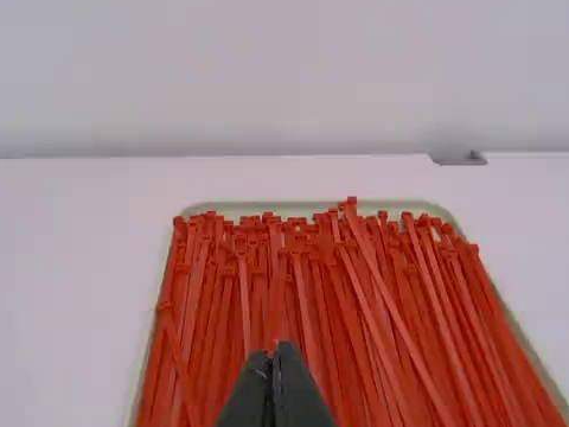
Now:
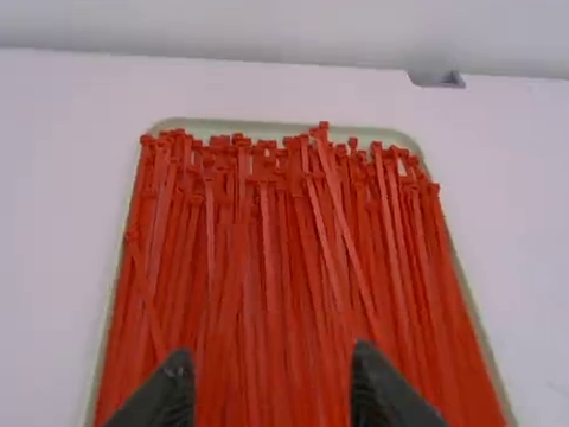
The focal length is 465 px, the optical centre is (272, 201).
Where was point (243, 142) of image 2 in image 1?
[273, 220]
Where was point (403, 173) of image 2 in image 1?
[438, 239]
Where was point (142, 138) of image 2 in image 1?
[175, 220]
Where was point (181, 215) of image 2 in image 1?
[215, 286]
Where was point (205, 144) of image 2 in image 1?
[236, 223]
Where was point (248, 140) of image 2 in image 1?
[278, 218]
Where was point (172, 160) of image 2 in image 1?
[204, 238]
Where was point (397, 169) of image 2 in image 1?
[431, 235]
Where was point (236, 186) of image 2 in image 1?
[269, 258]
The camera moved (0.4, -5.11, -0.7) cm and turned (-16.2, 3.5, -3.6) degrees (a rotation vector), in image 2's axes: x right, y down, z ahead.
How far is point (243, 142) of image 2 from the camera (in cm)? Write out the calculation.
Match in image 1: (273, 220)
Lens distortion: small
Without the rotation = (273, 220) rotated by (16.2, -3.5, 3.6) degrees = (247, 85)
Shift in y = 85 - 142 = -57 px
Pixels from centre = 85 - 201 = -116 px
Depth = (focal length × move down - pixels from centre × move ahead) / shift = (465 × (-5.11) - (-116) × (-0.7)) / (-57) = (-2376.15 - 81.2) / (-57) = -2457.35 / (-57) = 43.1 cm
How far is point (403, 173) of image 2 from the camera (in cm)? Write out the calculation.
Match in image 1: (438, 239)
Lens distortion: small
Without the rotation = (438, 239) rotated by (16.2, -3.5, 3.6) degrees = (410, 116)
Shift in y = 116 - 173 = -57 px
Pixels from centre = 116 - 201 = -85 px
Depth = (focal length × move down - pixels from centre × move ahead) / shift = (465 × (-5.11) - (-85) × (-0.7)) / (-57) = (-2376.15 - 59.5) / (-57) = -2435.65 / (-57) = 42.7 cm
